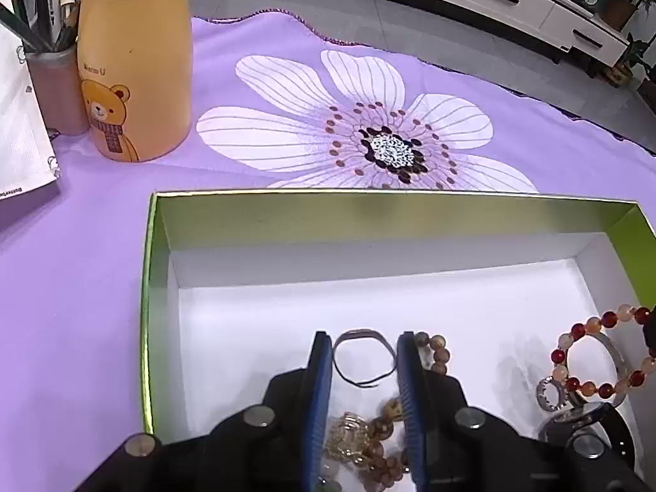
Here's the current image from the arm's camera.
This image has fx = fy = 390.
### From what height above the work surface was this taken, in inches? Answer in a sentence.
It's 6.9 inches up.

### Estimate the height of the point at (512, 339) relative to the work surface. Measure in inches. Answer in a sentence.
Its height is 0.0 inches.

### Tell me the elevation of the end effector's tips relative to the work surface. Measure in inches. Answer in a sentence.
The tips are 2.1 inches up.

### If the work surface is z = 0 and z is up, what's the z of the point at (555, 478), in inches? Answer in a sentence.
It's 4.3 inches up.

